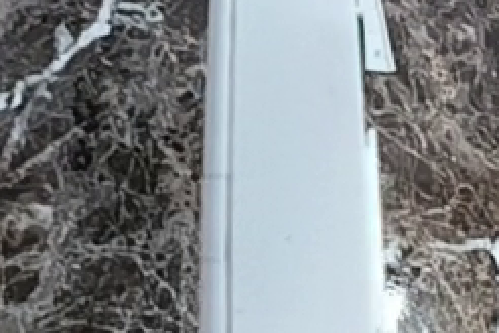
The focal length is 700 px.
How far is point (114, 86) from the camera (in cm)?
28.0
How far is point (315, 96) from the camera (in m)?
0.093
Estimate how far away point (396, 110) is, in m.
0.333
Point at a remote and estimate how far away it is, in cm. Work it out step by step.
Location: (291, 212)
Endpoints: (200, 230), (379, 227)
Span in pixels = sqrt((379 - 200)^2 + (230 - 227)^2) = 179 px
Real span: about 2.2 cm
Depth = focal length * real span / span in pixels = 700 * 2.2 / 179 = 8.6 cm
